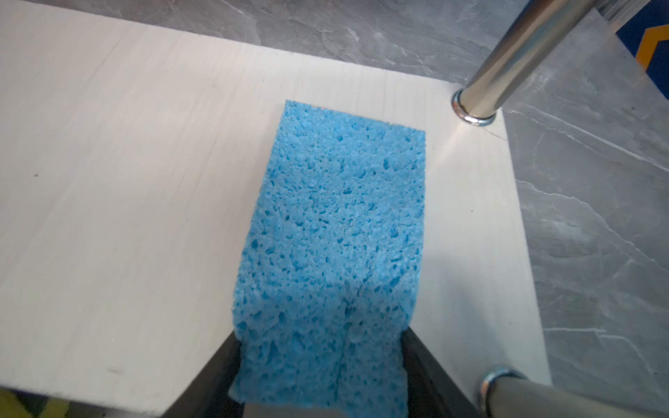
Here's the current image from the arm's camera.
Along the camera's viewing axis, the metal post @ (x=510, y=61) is 12.6 centimetres out.
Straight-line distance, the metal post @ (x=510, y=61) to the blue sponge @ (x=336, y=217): 12.4 centimetres.
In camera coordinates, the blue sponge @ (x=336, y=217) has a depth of 10.3 centimetres.
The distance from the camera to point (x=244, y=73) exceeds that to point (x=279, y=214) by 5.7 centimetres.
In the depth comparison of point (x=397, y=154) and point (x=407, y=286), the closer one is point (x=407, y=286).
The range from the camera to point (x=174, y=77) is 15.2 centimetres.
